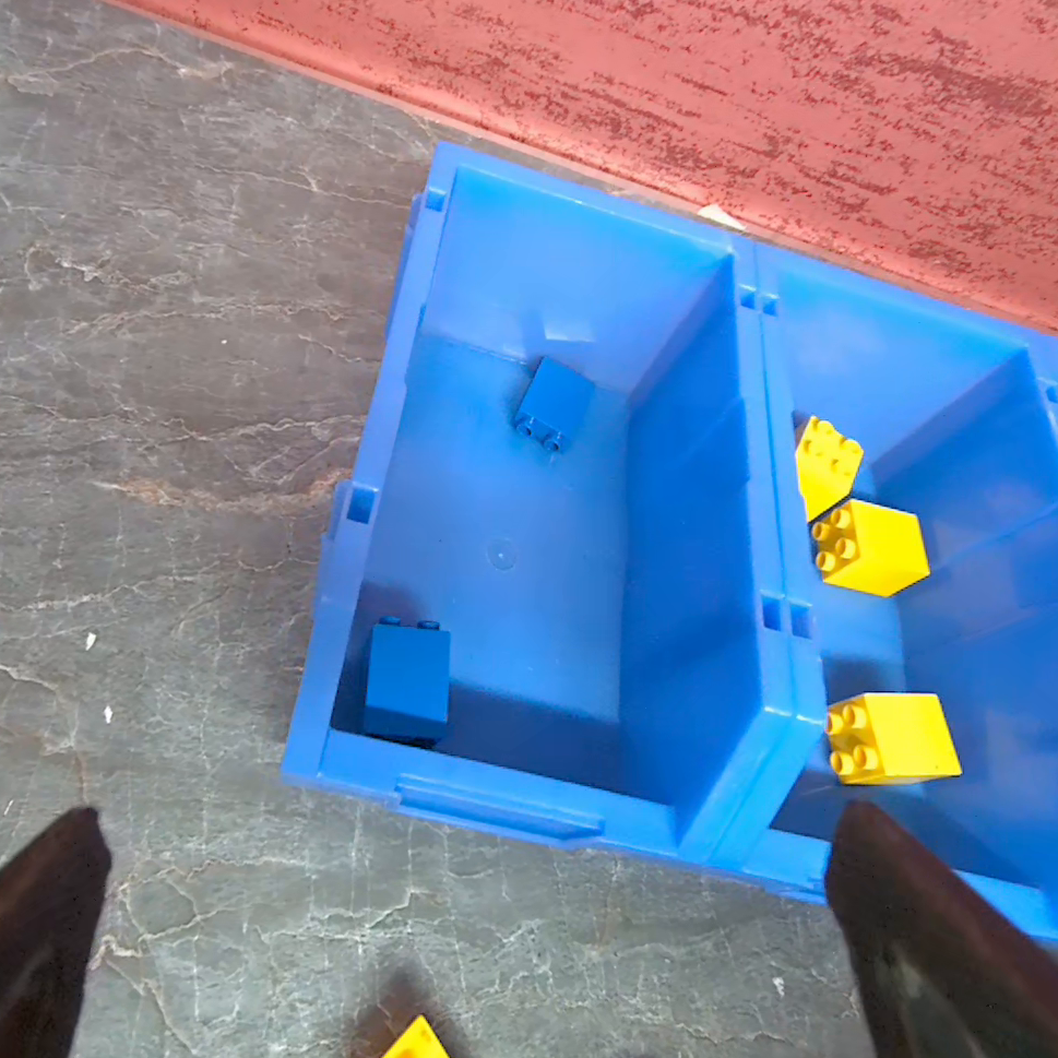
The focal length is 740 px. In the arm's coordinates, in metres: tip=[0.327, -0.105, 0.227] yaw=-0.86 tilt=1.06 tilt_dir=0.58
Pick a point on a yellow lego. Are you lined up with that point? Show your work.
Yellow lego: pixel (886, 729)
Where the gripper would land if lowered vertically: (322, 912)
Gap right in the picture ≈ 0.234 m
Gap up in the picture ≈ 0.061 m
Picture right, in the arm's axes = (cos(yaw), sin(yaw)) = (cos(-0.86), sin(-0.86)) = (0.652, -0.758)
Picture up, in the arm's axes = (-sin(yaw), cos(yaw)) = (0.758, 0.652)
Move = gap right × picture right + gap up × picture up = 0.234 × (0.652, -0.758) + 0.061 × (0.758, 0.652) = (0.199, -0.138) m
New position = tip + move = (0.327, -0.105) + (0.199, -0.138) = (0.526, -0.243) m
Length of the move = √(0.199² + (-0.138)²) = 0.242 m
Lined up (within 0.02 m)? 0.242 ≥ 0.02, so no
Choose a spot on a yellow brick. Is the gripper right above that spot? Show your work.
Yellow brick: pixel (828, 456)
Where the gripper would land if lowered vertically: (322, 912)
Gap right in the picture ≈ 0.237 m
Gap up in the picture ≈ 0.186 m
Picture right, in the arm's axes = (cos(yaw), sin(yaw)) = (cos(-0.86), sin(-0.86)) = (0.652, -0.758)
Picture up, in the arm's axes = (-sin(yaw), cos(yaw)) = (0.758, 0.652)
Move = gap right × picture right + gap up × picture up = 0.237 × (0.652, -0.758) + 0.186 × (0.758, 0.652) = (0.296, -0.058) m
New position = tip + move = (0.327, -0.105) + (0.296, -0.058) = (0.623, -0.163) m
Length of the move = √(0.296² + (-0.058)²) = 0.302 m
Lined up (within 0.02 m)? 0.302 ≥ 0.02, so no
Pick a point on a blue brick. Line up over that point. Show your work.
Blue brick: pixel (413, 653)
Where the gripper would land if lowered vertically: (322, 912)
Gap right in the picture ≈ 0.024 m
Gap up in the picture ≈ 0.080 m
Picture right, in the arm's axes = (cos(yaw), sin(yaw)) = (cos(-0.86), sin(-0.86)) = (0.652, -0.758)
Picture up, in the arm's axes = (-sin(yaw), cos(yaw)) = (0.758, 0.652)
Move = gap right × picture right + gap up × picture up = 0.024 × (0.652, -0.758) + 0.080 × (0.758, 0.652) = (0.076, 0.034) m
New position = tip + move = (0.327, -0.105) + (0.076, 0.034) = (0.403, -0.071) m
Length of the move = √(0.076² + 0.034²) = 0.083 m
Lined up already (within 0.02 m)? 0.083 ≥ 0.02, so no
